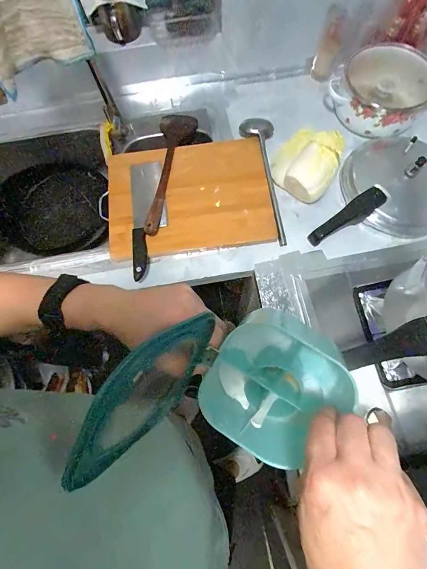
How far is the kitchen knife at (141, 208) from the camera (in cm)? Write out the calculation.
Edges: (137, 164), (140, 281)
Physical span across the view ≈ 27.1 cm
Span in the image = √((140 − 137)² + (281 − 164)²) = 117 px
Focal length ≈ 290 px
Depth = focal length × physical span ÷ span in the image = 290 × 27.1 ÷ 117 = 67.2 cm
